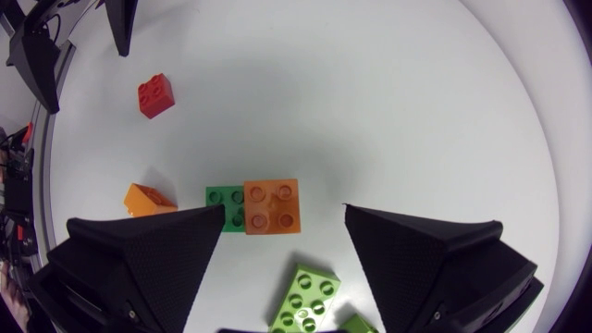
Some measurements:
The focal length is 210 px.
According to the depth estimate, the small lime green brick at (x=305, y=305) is 11.5 centimeters from the camera.
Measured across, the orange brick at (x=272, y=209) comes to 3.0 centimeters.
